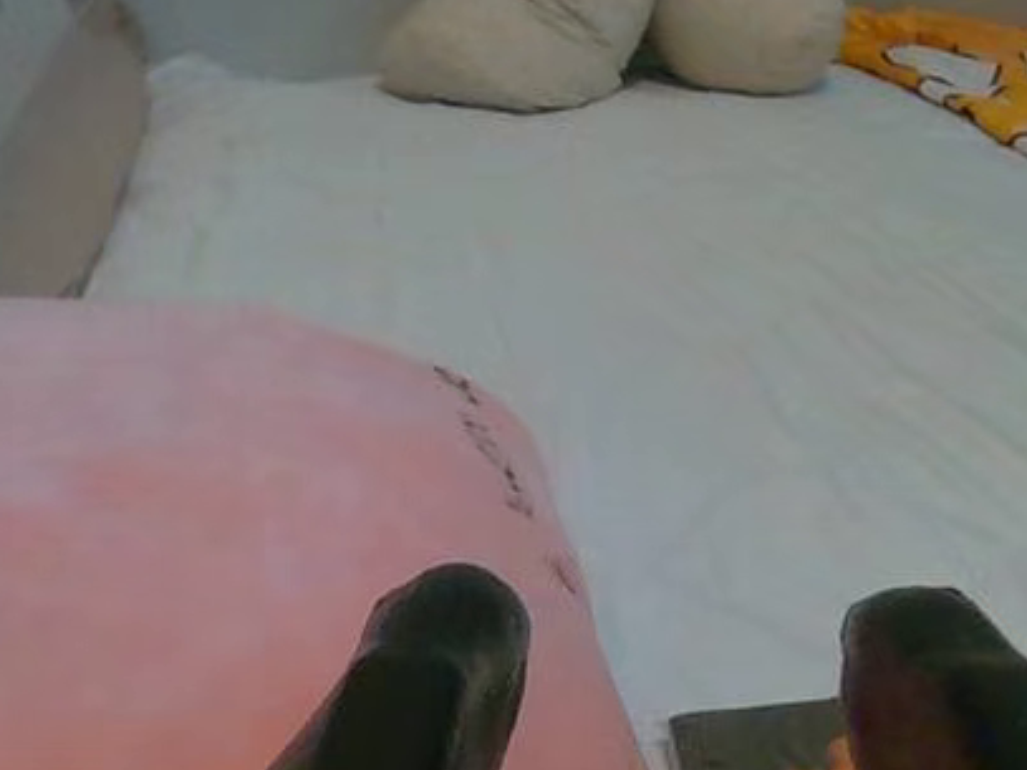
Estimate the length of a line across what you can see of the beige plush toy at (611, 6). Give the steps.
Real span ~ 41.1 cm
Edge pixels: (417, 6), (841, 6)
Span in the image = 841 - 417 = 424 px
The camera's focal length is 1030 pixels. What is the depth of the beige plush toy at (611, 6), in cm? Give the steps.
Depth = focal length * real span / span in the image = 1030 * 41.1 / 424 = 99.8 cm
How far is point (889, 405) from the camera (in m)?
0.53
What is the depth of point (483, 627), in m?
0.09
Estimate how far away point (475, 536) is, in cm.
21.4
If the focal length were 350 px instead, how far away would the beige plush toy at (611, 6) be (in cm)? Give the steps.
Depth = focal length * real span / span in the image = 350 * 41.1 / 424 = 33.9 cm
